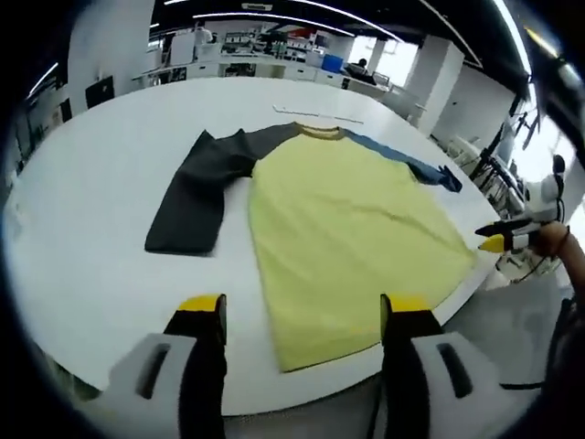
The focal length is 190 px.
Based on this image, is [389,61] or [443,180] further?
[389,61]

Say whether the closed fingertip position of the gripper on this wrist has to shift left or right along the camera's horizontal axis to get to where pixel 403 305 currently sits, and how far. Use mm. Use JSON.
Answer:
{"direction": "right", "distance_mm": 58}

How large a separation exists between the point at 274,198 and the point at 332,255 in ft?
0.33

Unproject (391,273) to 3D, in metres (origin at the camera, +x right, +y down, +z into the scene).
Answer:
(0.108, 0.069, 0.204)

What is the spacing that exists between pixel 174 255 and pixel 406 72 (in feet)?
19.37

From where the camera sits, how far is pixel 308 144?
1.187 ft

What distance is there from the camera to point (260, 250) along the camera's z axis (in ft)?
0.65

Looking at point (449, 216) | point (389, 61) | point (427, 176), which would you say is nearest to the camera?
point (449, 216)

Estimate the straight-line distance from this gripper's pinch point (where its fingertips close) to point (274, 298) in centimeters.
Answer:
5.4

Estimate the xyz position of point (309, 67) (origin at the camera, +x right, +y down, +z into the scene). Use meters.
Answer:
(0.115, -1.964, 2.009)

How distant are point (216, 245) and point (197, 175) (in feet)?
0.35

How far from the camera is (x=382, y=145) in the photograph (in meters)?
0.45

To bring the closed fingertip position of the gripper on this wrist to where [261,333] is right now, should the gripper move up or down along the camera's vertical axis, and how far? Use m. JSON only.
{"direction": "down", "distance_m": 0.052}

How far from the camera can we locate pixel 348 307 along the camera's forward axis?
0.17 metres

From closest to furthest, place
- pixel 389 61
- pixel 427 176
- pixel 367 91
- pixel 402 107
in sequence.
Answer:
pixel 427 176 → pixel 402 107 → pixel 367 91 → pixel 389 61

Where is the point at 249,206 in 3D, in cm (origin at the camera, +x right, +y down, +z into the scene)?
(-6.3, -1.1, 23.4)

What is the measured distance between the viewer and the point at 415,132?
2.410ft

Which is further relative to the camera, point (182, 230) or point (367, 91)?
point (367, 91)

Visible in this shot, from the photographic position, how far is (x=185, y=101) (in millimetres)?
479

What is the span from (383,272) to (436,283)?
95 millimetres

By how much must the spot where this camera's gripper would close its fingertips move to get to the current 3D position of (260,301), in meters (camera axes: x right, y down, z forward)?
(-0.034, 0.029, 0.039)

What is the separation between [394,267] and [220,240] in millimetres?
206

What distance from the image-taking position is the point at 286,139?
0.37m

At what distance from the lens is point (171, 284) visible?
150 millimetres

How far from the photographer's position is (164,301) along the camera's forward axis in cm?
13.7

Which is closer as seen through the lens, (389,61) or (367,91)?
(367,91)

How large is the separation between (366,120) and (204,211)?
2.092ft
